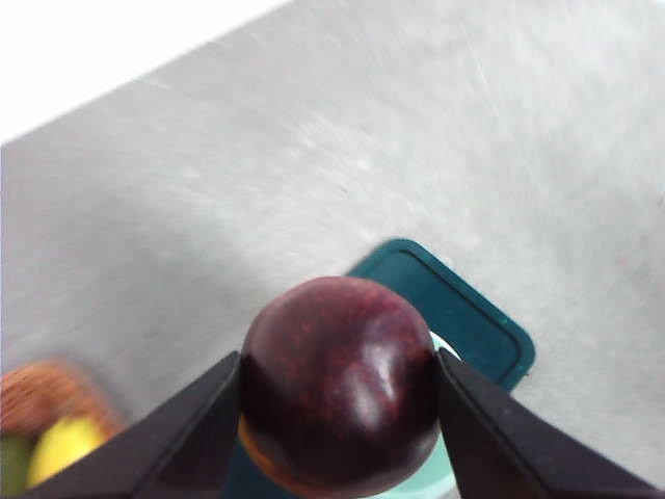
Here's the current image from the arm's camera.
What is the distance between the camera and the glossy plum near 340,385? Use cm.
Approx. 10.6 cm.

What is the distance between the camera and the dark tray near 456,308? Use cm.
Approx. 41.4 cm.

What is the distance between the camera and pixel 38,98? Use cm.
Approx. 48.4 cm.

